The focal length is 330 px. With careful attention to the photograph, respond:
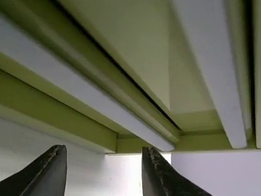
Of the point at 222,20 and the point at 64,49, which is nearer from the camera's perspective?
the point at 222,20

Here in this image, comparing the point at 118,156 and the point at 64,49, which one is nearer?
the point at 64,49

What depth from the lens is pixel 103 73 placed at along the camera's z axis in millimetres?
149

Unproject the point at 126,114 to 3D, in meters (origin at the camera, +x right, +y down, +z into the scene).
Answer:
(-0.003, 0.010, 0.193)

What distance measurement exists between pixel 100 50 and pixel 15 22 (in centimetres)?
4.8

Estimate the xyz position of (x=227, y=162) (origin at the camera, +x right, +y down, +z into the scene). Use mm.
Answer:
(185, 123, 626)

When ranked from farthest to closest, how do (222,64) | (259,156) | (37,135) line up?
1. (259,156)
2. (37,135)
3. (222,64)

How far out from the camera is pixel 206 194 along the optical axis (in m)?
0.090

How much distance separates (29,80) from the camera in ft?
0.621

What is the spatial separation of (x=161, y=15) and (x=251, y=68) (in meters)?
0.045

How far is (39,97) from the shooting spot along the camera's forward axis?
0.209 m

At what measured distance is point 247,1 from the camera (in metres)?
0.091

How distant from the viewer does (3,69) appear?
0.578 ft

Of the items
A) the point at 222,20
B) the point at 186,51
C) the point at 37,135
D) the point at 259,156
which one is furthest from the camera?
the point at 259,156

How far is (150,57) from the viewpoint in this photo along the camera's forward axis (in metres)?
0.149

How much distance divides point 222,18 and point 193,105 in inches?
5.02

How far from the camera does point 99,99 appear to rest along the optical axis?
0.164 metres

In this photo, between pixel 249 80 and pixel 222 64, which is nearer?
pixel 222 64

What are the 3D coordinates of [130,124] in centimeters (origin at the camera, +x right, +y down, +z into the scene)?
(0.0, 1.7, 21.2)

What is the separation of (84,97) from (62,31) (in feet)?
0.163

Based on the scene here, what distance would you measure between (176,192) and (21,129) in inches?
6.06

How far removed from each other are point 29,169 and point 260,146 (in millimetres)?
206

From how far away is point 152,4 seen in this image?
0.360ft
